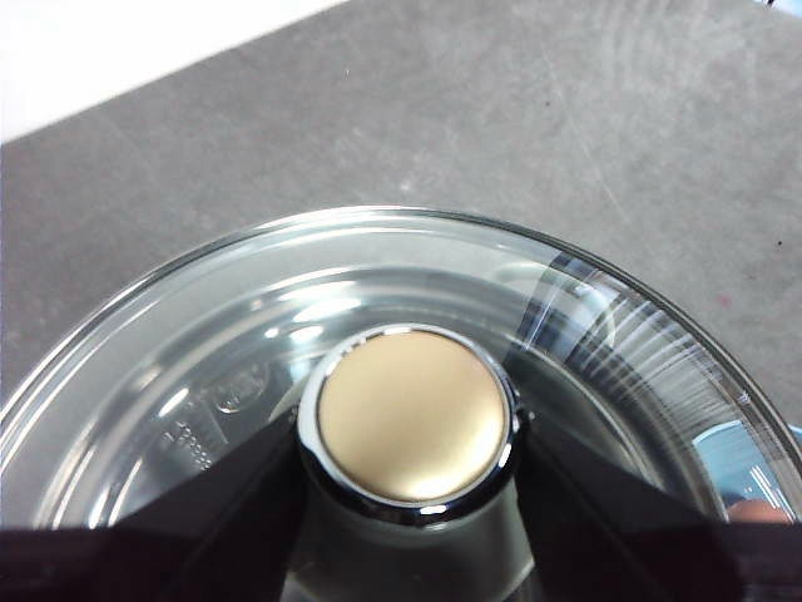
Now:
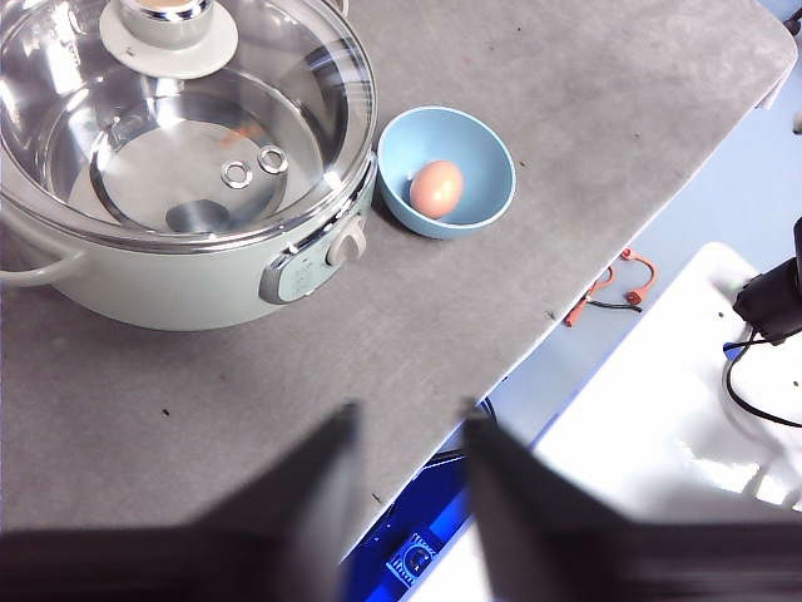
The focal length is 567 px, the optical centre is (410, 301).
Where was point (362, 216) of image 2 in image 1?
out of view
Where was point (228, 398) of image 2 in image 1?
out of view
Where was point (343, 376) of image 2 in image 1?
out of view
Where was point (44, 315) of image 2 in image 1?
out of view
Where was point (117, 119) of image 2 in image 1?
hidden
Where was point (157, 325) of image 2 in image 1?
out of view
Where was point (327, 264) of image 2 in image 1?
out of view
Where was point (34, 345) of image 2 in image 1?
out of view
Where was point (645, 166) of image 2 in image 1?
out of view
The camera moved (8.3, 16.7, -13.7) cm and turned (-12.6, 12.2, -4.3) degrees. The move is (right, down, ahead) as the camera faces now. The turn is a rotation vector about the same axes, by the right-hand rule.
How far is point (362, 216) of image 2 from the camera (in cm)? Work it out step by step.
Match in image 1: out of view, so can't triangulate
Estimated depth ≈ 39.5 cm
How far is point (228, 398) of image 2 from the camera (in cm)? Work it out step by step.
Match in image 1: out of view, so can't triangulate
Estimated depth ≈ 40.6 cm
